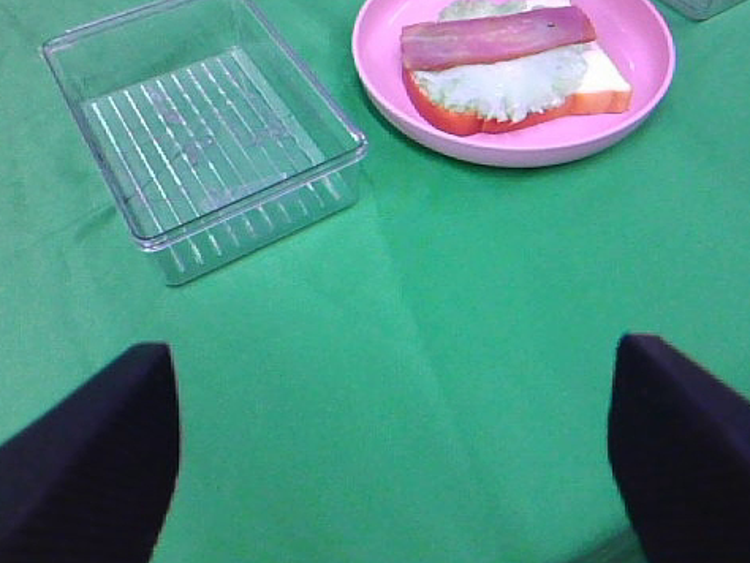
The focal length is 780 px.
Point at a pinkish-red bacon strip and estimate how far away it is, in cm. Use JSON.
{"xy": [505, 37], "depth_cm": 51.8}
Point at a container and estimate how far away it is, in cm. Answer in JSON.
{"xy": [223, 147], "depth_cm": 49.8}
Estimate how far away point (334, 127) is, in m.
0.458
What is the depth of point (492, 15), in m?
0.538
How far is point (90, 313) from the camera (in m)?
0.419
